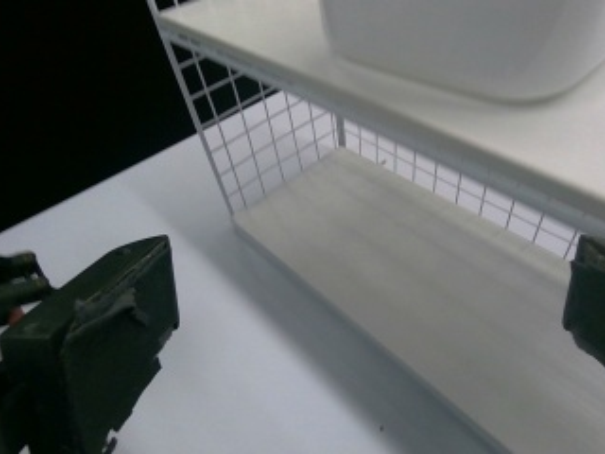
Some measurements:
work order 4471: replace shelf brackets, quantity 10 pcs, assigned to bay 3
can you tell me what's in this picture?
a white rack with wire mesh sides stands on a white surface, with a white container on its top shelf and dark gripper fingers at the edges of the view.
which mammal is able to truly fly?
the bat
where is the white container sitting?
it's on the upper shelf of the white rack.
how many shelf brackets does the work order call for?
it calls for 10 pcs.
Find the depth of the point at pixel (483, 44). (in centimetres) Reply in plain English.
Relative to the camera, the point at pixel (483, 44) sits at a depth of 13.2 cm.
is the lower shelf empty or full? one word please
empty
Can you tell how far the spot at pixel (108, 343) is from the camera? (in centimetres) Reply in plain English.
Looking through the camera, the spot at pixel (108, 343) is about 7.0 cm away.
